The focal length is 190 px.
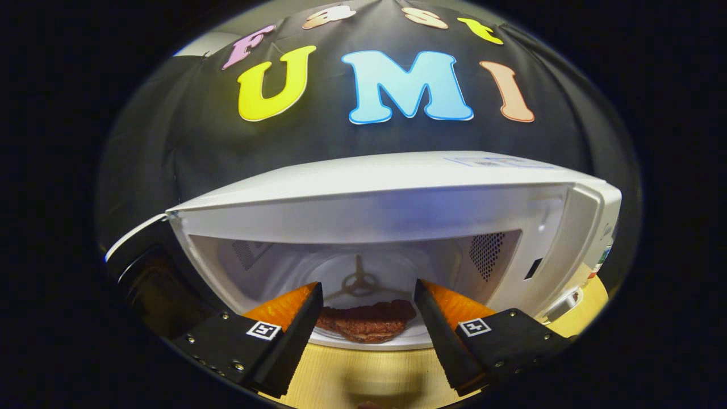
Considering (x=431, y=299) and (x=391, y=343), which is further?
(x=391, y=343)

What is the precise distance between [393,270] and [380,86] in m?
0.515

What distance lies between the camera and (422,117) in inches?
16.70

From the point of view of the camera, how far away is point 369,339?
15.4 centimetres

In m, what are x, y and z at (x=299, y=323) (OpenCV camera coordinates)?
(-0.042, 0.076, 0.086)

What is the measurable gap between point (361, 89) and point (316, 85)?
0.451ft

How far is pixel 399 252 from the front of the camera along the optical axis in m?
0.330

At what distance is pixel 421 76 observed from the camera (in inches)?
14.63

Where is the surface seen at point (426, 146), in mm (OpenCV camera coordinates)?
(154, -200, 454)

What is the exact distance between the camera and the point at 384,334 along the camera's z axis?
6.14 inches

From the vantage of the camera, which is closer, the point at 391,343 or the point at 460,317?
the point at 460,317

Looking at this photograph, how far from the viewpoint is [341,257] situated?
0.339 metres

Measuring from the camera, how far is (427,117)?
42.3 centimetres

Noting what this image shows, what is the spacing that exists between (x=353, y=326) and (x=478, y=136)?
22.47 inches

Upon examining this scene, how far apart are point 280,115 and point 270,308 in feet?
1.859

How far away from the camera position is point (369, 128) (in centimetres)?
44.9

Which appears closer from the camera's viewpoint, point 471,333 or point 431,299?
point 471,333
